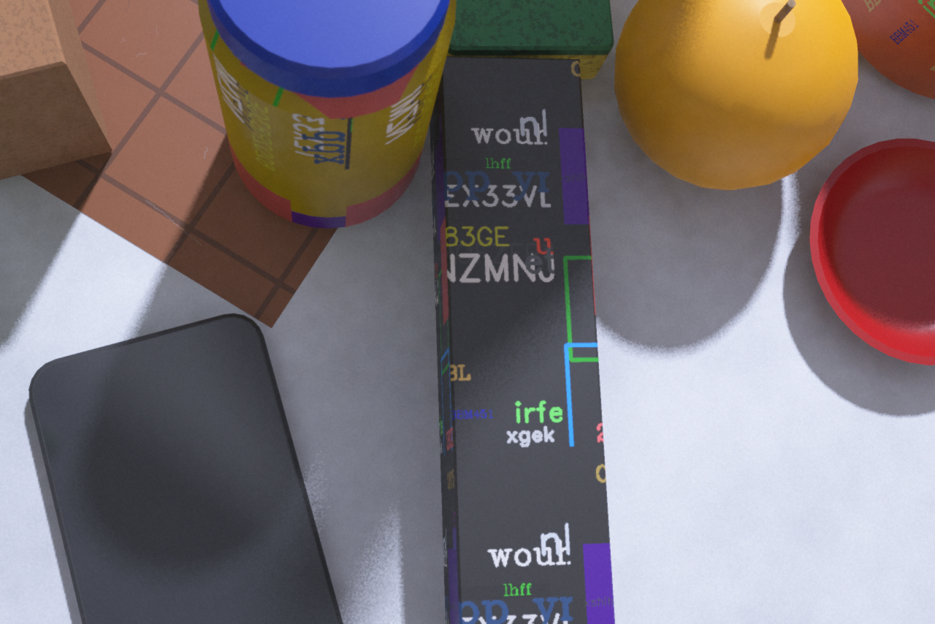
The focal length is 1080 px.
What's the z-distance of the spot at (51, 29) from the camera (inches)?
12 in
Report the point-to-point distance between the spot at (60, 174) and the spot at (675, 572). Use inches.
10 in
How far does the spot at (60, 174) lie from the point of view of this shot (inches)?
14 in
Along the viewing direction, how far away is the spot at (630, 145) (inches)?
15 in
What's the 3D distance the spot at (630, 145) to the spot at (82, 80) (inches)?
7 in
